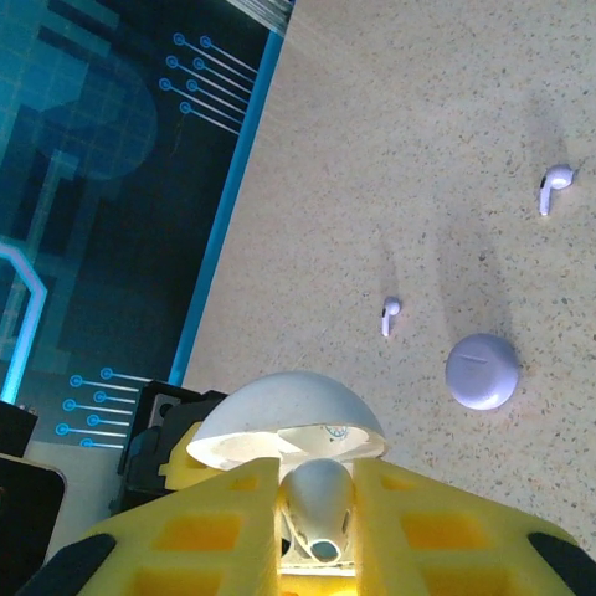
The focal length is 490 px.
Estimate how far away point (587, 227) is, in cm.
29.7
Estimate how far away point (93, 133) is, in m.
0.691
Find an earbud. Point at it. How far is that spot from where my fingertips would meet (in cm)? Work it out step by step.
Where the fingertips would meet: pixel (318, 483), depth ≈ 9.3 cm
Earbud: pixel (559, 176), depth ≈ 30.9 cm
Ahead = object depth - fingertip depth = 30.9 - 9.3 = 21.6 cm
Right of the fingertips ≈ 15.7 cm
Down from the fingertips ≈ -11.5 cm
Distance = √(ahead² + right² + down²) = √(21.6² + 15.7² + (-11.5)²) = 29.1 cm
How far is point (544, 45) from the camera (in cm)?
35.7
